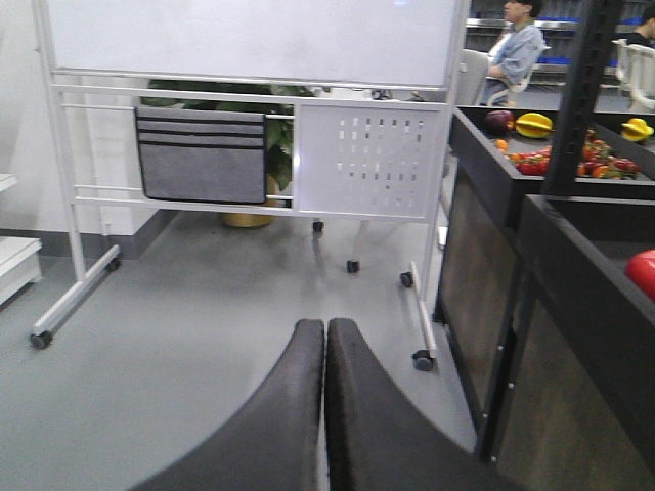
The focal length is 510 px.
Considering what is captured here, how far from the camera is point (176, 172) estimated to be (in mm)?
1655

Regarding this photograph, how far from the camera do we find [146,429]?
135.5 cm

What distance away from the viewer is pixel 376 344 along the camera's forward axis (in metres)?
1.723

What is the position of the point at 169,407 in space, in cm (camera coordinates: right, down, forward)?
(-43.6, 49.9, 142.7)

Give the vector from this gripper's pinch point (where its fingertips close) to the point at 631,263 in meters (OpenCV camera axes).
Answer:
(0.400, 0.014, 0.546)

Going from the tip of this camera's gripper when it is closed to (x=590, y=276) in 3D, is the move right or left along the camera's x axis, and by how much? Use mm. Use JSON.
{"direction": "right", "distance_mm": 341}

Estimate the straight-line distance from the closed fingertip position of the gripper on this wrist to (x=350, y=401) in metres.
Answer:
0.039

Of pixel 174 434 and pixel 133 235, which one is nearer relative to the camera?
pixel 174 434

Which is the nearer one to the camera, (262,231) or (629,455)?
(629,455)

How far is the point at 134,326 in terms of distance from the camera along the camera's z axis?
176.7 cm

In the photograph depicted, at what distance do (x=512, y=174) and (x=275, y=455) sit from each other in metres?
1.018

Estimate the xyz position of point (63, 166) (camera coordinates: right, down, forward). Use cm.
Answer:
(-85.6, -20.8, 167.5)

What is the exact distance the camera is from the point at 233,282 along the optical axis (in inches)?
81.33

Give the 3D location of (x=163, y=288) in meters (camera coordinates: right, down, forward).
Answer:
(-0.638, 0.234, 2.002)

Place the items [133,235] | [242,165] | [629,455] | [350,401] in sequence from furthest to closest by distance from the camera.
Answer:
[133,235] > [242,165] > [629,455] > [350,401]

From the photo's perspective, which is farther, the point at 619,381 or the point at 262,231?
the point at 262,231

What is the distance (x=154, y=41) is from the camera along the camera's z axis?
1498mm

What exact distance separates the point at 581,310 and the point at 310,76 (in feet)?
3.554

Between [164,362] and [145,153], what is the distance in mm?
667

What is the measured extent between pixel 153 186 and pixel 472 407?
1.192 meters

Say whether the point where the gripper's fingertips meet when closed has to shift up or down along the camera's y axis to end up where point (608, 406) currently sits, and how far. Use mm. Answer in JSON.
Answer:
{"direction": "down", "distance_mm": 201}

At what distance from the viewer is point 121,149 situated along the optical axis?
2.018 m

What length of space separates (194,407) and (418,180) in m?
0.958

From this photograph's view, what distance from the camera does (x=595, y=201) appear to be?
0.869m

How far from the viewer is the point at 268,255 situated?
230.8 cm

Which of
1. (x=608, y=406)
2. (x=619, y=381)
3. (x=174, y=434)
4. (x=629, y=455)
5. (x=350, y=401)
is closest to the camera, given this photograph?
(x=350, y=401)

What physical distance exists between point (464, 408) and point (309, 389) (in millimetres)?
1505
